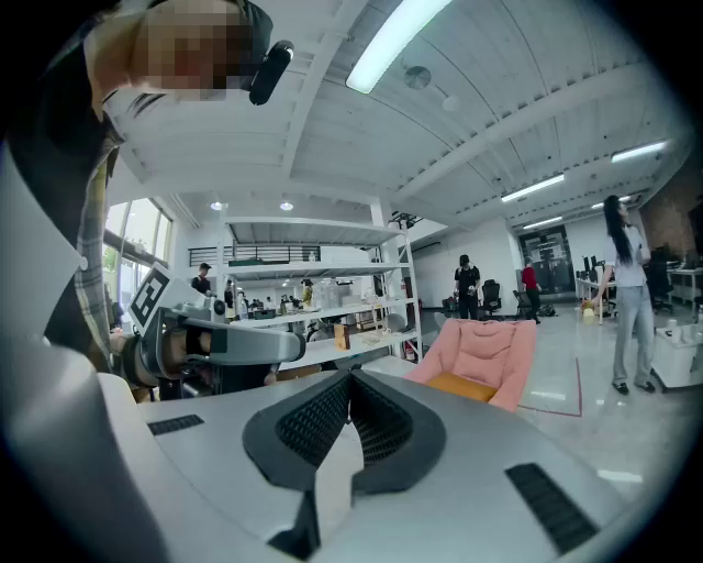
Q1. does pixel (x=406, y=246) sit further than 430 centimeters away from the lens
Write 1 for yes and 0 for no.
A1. 0

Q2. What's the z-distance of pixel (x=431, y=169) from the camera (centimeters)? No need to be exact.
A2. 203 centimeters.

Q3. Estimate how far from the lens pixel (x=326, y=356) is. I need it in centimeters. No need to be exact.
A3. 141 centimeters.

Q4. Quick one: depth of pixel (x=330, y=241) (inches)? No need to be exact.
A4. 81 inches.

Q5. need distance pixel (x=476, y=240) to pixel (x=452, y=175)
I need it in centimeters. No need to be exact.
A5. 277 centimeters.

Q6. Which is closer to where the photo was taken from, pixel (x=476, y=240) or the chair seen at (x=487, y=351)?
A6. The chair seen at (x=487, y=351).

